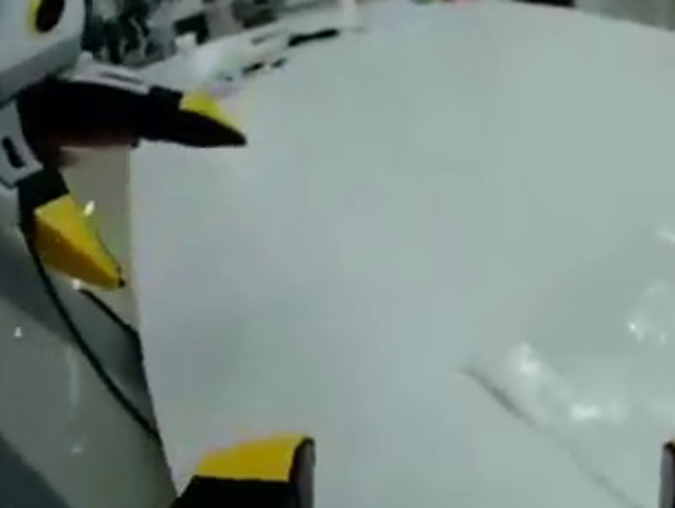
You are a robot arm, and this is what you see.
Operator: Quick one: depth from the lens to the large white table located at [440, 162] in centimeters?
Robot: 55.5 cm.
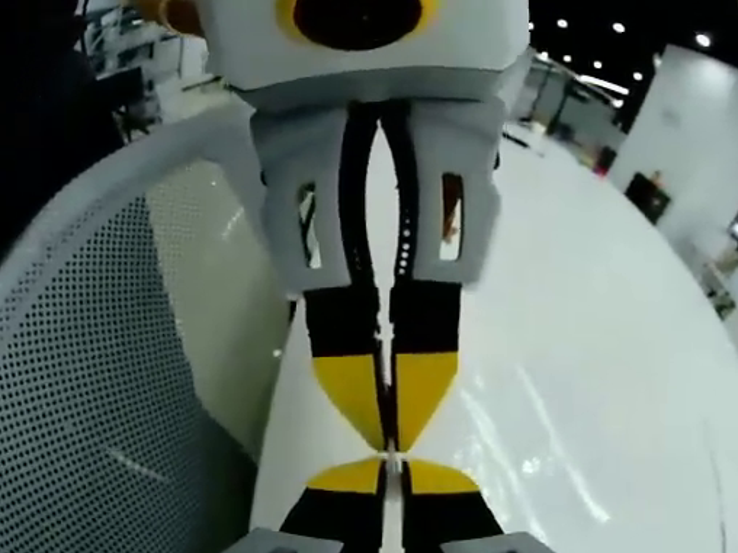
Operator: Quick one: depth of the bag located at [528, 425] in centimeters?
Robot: 19.7 cm.
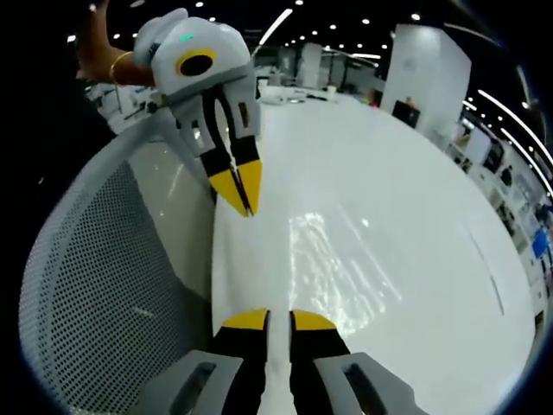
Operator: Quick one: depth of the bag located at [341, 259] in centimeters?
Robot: 21.8 cm.
